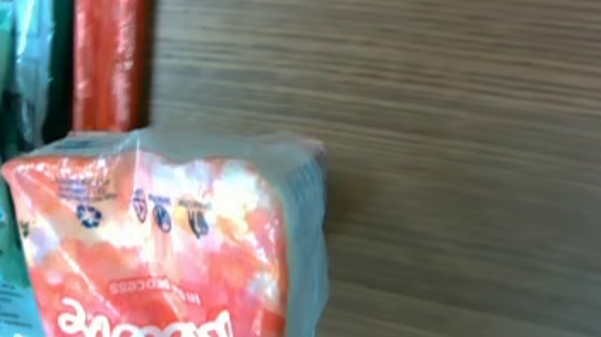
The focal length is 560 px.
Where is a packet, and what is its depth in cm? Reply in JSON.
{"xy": [107, 60], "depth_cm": 22.3}
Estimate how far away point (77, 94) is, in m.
0.231
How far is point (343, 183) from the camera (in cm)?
22.0
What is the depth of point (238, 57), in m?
0.220
